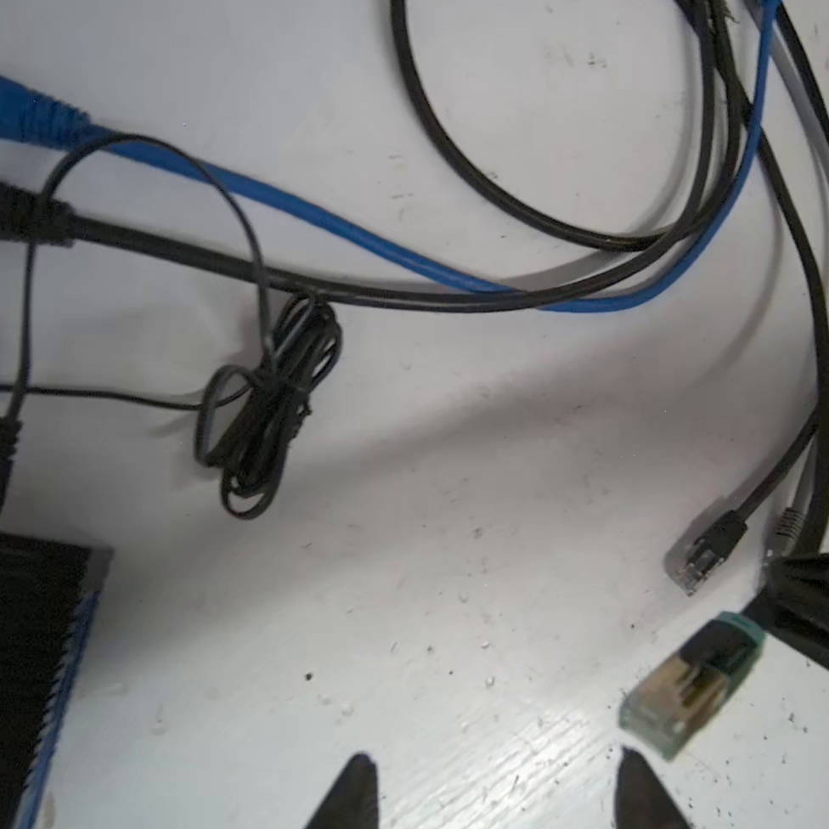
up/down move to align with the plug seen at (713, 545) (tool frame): down by 5.4 centimetres
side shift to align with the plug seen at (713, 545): right by 9.6 centimetres
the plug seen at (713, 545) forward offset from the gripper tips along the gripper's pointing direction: 13.7 centimetres
